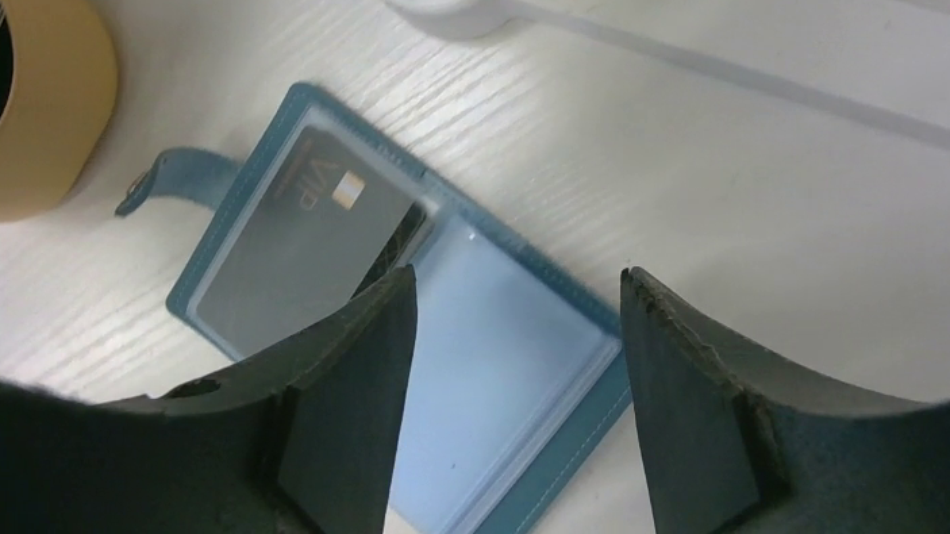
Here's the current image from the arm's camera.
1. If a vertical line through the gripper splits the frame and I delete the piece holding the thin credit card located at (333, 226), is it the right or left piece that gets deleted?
Left.
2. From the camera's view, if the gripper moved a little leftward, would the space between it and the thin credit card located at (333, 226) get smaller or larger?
Smaller.
